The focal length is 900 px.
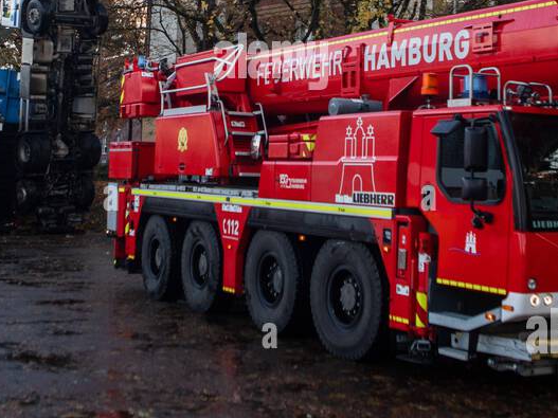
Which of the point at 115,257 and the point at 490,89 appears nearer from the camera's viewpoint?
the point at 490,89

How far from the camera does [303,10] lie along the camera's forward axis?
88.5 ft

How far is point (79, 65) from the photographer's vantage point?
25.7 meters

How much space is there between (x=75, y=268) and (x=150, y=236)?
4.88 metres

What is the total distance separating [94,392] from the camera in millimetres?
7849

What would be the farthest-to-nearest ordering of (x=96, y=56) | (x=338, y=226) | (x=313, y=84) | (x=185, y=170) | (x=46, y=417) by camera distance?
(x=96, y=56) > (x=185, y=170) > (x=313, y=84) > (x=338, y=226) > (x=46, y=417)

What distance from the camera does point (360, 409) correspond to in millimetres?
7498

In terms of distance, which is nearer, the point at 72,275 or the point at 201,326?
the point at 201,326

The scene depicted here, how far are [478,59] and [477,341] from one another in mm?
2682

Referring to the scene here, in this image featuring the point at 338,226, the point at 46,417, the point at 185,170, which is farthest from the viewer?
the point at 185,170

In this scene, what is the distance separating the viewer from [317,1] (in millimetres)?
22107

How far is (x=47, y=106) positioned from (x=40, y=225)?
3595mm

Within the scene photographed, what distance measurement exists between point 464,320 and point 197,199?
5.05m

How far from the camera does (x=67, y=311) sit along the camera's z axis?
12.2 metres

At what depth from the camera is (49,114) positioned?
25.9 m

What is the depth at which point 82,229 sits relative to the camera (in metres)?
27.4

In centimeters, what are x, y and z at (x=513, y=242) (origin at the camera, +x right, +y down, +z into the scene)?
(185, 26, 723)

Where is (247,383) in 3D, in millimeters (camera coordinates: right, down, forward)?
(-286, 1547, 8310)

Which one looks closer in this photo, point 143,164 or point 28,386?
point 28,386

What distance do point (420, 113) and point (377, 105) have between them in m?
0.99

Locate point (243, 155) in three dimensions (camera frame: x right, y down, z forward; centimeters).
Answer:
(-47, -71, 1175)

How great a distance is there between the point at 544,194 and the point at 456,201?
0.73m

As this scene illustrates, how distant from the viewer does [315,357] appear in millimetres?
9442
